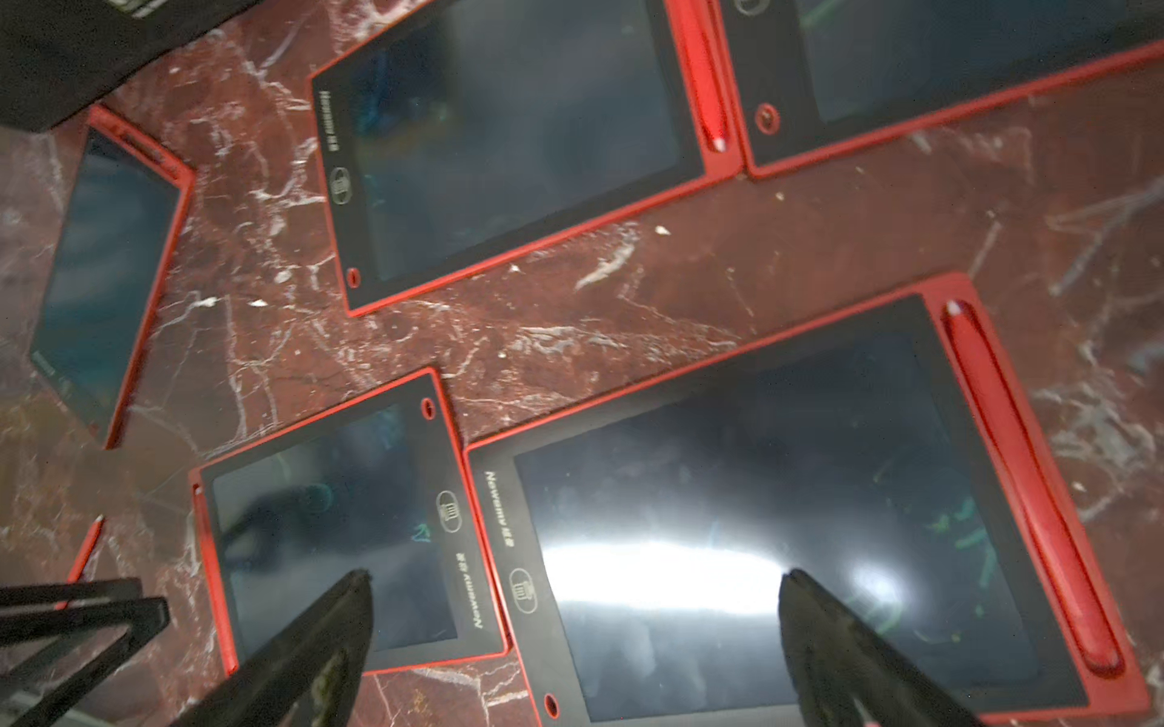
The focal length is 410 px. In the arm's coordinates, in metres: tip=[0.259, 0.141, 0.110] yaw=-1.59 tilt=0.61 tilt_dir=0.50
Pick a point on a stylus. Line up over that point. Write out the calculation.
Stylus: pixel (1008, 435)
Where the gripper would land: (643, 492)
Offset right in the picture ≈ 0.127 m
Offset up in the picture ≈ 0.029 m
Picture right, in the arm's axes = (cos(yaw), sin(yaw)) = (cos(-1.59), sin(-1.59)) = (-0.019, -1.000)
Picture up, in the arm's axes = (-sin(yaw), cos(yaw)) = (1.000, -0.019)
Move = offset right × picture right + offset up × picture up = 0.127 × (-0.019, -1.000) + 0.029 × (1.000, -0.019) = (0.027, -0.128) m
New position = tip + move = (0.259, 0.141) + (0.027, -0.128) = (0.286, 0.013) m
Distance to move = √(0.027² + (-0.128)²) = 0.131 m
Already lined up (within 0.02 m)? 0.131 ≥ 0.02, so no
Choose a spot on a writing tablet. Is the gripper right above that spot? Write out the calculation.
Writing tablet: pixel (341, 495)
Where the gripper would land: (643, 492)
Offset right in the picture ≈ -0.180 m
Offset up in the picture ≈ -0.017 m
Picture right, in the arm's axes = (cos(yaw), sin(yaw)) = (cos(-1.59), sin(-1.59)) = (-0.019, -1.000)
Picture up, in the arm's axes = (-sin(yaw), cos(yaw)) = (1.000, -0.019)
Move = offset right × picture right + offset up × picture up = -0.180 × (-0.019, -1.000) + (-0.017) × (1.000, -0.019) = (-0.014, 0.180) m
New position = tip + move = (0.259, 0.141) + (-0.014, 0.180) = (0.245, 0.321) m
Distance to move = √((-0.014)² + 0.180²) = 0.181 m
Lined up (within 0.02 m)? 0.181 ≥ 0.02, so no
